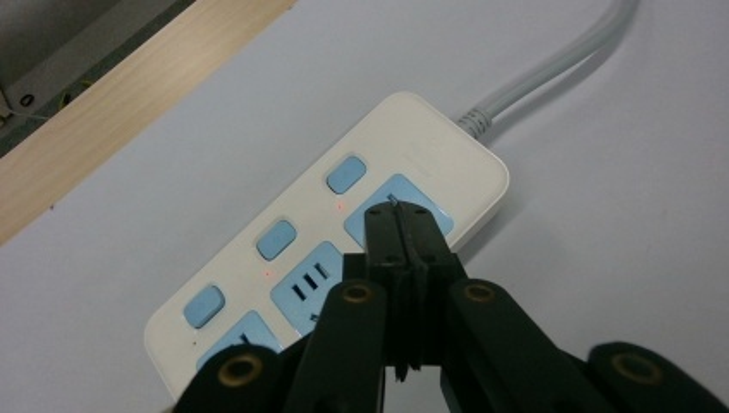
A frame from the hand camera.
<question>How far does pixel (575, 233) lie from the point of view of this shot in cm? Number only.</question>
<answer>17</answer>
<question>How far do you reckon pixel (164, 109) is from pixel (293, 229) in cm? Number only.</question>
<answer>18</answer>
<question>what is the distance from camera to pixel (164, 109) minus the distance to pixel (293, 229)
(Unit: cm) Number only.</question>
<answer>11</answer>
<question>How much distance separates the camera from pixel (637, 300) in cm? Number only.</question>
<answer>16</answer>
<question>Work out whether pixel (232, 74) or pixel (404, 145) is the more distant one.</question>
<answer>pixel (232, 74)</answer>
<question>how far away is pixel (442, 30) from the camera in this shot
(Unit: cm) Number only.</question>
<answer>22</answer>
<question>Checking: how far is pixel (442, 30) from pixel (637, 300) in cm? Number only.</question>
<answer>17</answer>
